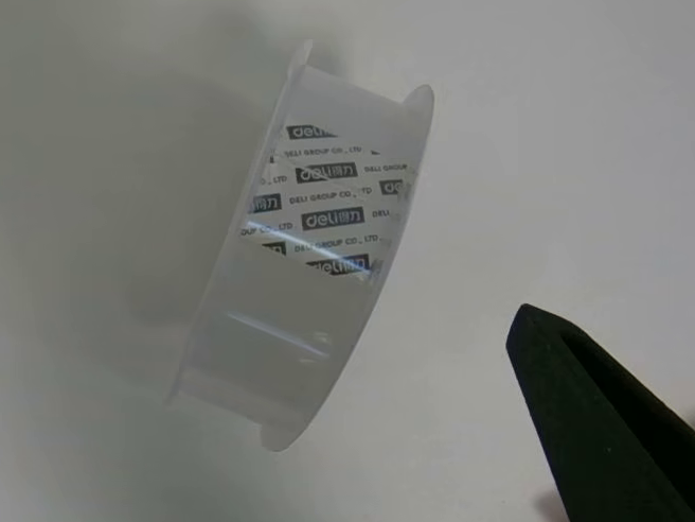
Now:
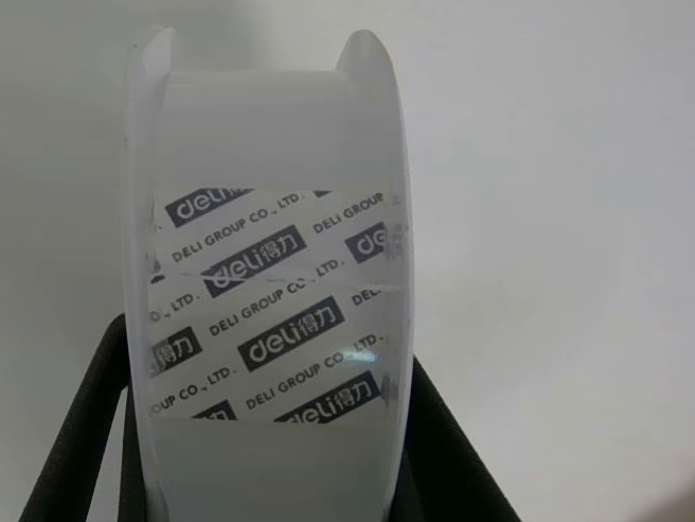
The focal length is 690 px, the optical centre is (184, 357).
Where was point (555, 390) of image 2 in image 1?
hidden
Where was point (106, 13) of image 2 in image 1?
[231, 3]
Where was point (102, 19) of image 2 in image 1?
[227, 7]
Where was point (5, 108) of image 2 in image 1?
[142, 68]
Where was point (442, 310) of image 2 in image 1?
[472, 269]
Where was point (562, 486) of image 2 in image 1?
hidden
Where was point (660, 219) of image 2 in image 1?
[654, 215]
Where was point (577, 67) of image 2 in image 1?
[598, 87]
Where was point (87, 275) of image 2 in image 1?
[189, 208]
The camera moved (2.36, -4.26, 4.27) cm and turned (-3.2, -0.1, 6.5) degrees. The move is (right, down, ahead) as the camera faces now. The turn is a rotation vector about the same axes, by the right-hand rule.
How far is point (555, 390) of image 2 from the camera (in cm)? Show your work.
Match in image 1: hidden, so can't triangulate
Estimated depth ≈ 20.3 cm
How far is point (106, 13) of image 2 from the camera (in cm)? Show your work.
Match in image 1: (231, 3)
Lens distortion: small
Corrected for the turn = (231, 3) rotated by (3.2, 0.1, -6.5) degrees = (190, -50)
Parallax in x = 190 − 106 = 84 px
Pixels from centre = 190 − 184 = 6 px
Depth = (focal length × move right − pixels from centre × move ahead) / parallax = (690 × 2.36 − 6 × 4.27) / 84 = (1628.4 − 25.62) / 84 = 1602.78 / 84 = 19.1 cm
